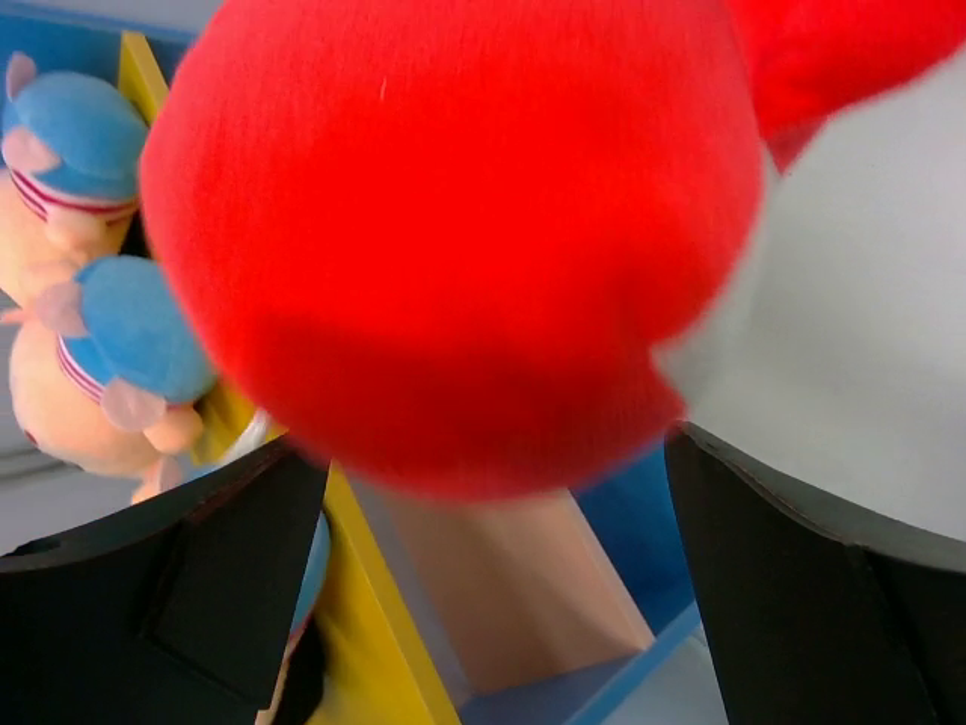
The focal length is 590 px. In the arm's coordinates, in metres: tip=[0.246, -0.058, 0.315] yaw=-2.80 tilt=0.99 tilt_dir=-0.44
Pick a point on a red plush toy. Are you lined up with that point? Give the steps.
Red plush toy: at (329, 154)
Where the gripper would land if lowered straight down: (877, 313)
Offset right in the image ≈ 0.018 m, after correcting for the viewing angle (in raw pixels, the point is left of the landing spot)
Offset up in the image ≈ 0.064 m
Image right, in the arm's axes = (cos(yaw), sin(yaw)) = (cos(-2.80), sin(-2.80)) = (-0.942, -0.335)
Image up, in the arm's axes = (-sin(yaw), cos(yaw)) = (0.335, -0.942)
Move = offset right × image right + offset up × image up = 0.018 × (-0.942, -0.335) + 0.064 × (0.335, -0.942) = (0.004, -0.066) m
New position = tip + move = (0.246, -0.058) + (0.004, -0.066) = (0.250, -0.124) m
Distance to move = √(0.004² + (-0.066)²) = 0.066 m
Lined up (within 0.02 m)? 0.066 ≥ 0.02, so no
